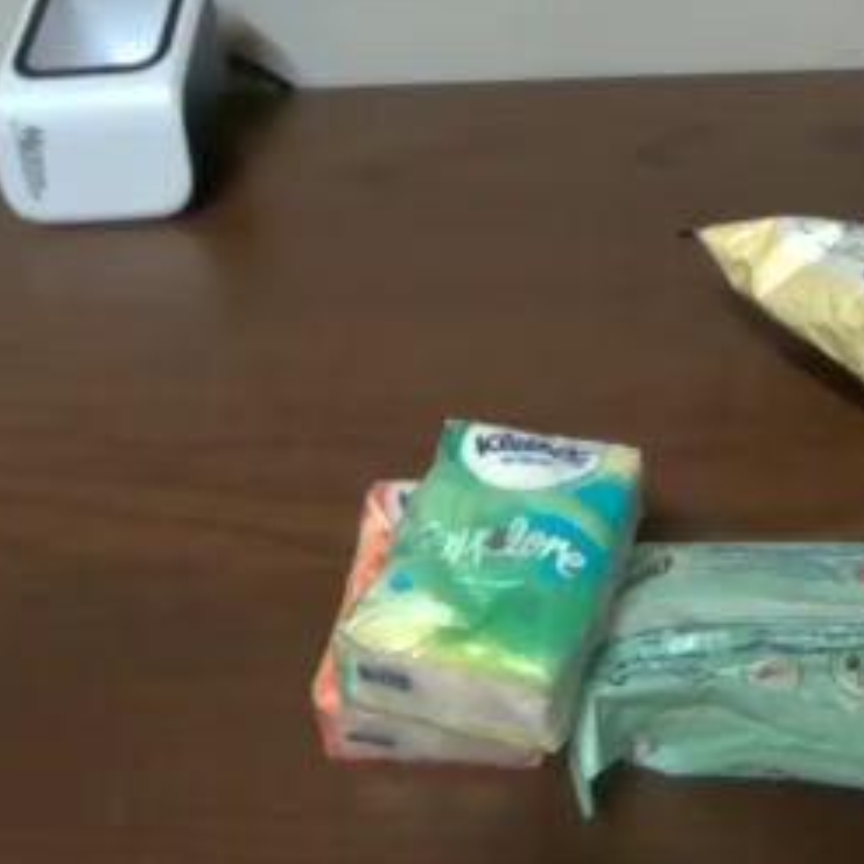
[request] Tallying items from right to left across the image, does the green pack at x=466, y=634 get tallied before the pale green pouch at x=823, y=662?
1: no 2: yes
[reply] 1
[request] Pulling the pale green pouch toward the side edge of the photo it's closest to: left or right?
1: left 2: right
[reply] 2
